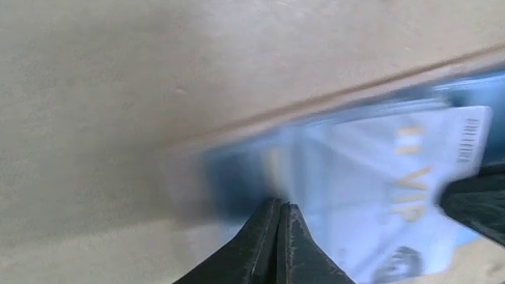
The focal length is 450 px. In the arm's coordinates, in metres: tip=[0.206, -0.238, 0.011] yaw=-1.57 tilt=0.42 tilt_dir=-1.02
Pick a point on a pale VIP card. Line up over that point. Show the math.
Pale VIP card: at (398, 153)
Spot straight below the gripper: (272, 194)
Offset right in the picture ≈ 0.043 m
Offset up in the picture ≈ 0.013 m
Picture right, in the arm's axes = (cos(yaw), sin(yaw)) = (cos(-1.57), sin(-1.57)) = (0.001, -1.000)
Picture up, in the arm's axes = (-sin(yaw), cos(yaw)) = (1.000, 0.001)
Move = offset right · picture right + offset up · picture up = 0.043 · (0.001, -1.000) + 0.013 · (1.000, 0.001) = (0.013, -0.043) m
New position = tip + move = (0.206, -0.238) + (0.013, -0.043) = (0.219, -0.281) m
Distance to move = √(0.013² + (-0.043)²) = 0.045 m
Already lined up (within 0.02 m)? 0.045 ≥ 0.02, so no
